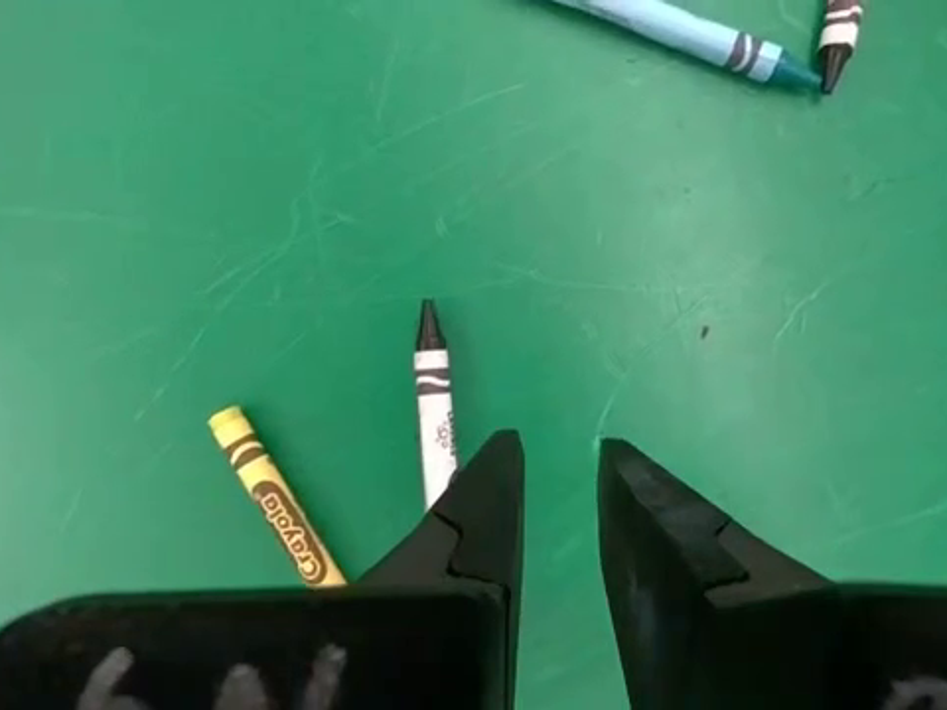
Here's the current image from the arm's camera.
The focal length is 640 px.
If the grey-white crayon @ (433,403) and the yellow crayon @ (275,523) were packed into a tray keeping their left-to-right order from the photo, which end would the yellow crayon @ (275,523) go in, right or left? Left.
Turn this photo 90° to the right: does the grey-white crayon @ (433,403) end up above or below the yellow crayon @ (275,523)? Below.
